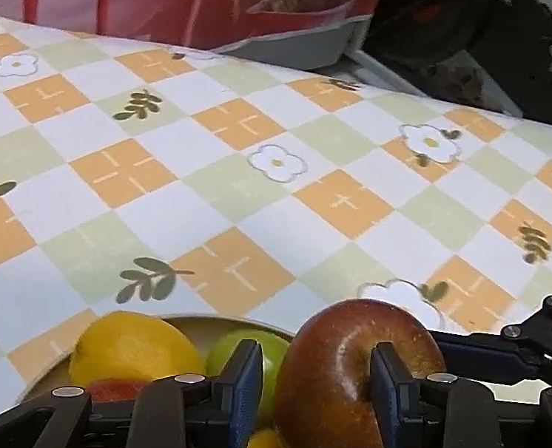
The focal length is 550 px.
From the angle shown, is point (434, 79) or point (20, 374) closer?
point (20, 374)

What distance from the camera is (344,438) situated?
16.0 centimetres

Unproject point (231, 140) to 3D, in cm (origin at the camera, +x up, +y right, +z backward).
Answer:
(6.3, -3.4, -42.0)

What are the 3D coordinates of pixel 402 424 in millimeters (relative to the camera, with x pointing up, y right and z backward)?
(-41, 25, -106)

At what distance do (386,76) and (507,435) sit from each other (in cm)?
144.5

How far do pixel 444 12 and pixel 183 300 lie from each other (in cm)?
128.5

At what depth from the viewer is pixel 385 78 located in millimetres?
1444

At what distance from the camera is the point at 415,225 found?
0.40 metres

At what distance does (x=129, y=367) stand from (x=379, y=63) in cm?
140.0

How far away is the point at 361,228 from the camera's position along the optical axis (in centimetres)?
38.2

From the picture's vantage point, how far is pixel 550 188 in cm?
47.6

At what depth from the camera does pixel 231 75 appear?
490mm

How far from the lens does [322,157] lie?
0.43 m

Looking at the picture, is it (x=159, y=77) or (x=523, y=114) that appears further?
(x=523, y=114)

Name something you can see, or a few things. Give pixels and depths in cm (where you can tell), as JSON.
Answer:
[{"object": "green fruit", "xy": [233, 352]}, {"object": "checked flower cloth", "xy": [189, 182], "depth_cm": 37.8}, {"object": "lemon", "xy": [135, 348], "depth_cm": 21.9}]

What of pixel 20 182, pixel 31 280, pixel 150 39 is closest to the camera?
pixel 31 280

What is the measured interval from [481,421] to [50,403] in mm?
76

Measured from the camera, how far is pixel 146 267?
1.047 feet
